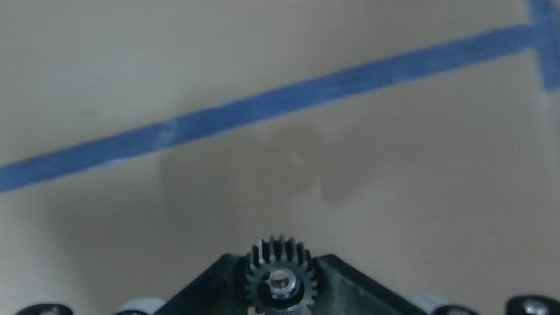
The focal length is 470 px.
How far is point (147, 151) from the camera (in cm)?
17.5
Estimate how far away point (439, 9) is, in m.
0.162
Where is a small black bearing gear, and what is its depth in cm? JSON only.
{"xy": [280, 273], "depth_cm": 13.4}
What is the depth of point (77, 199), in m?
0.180
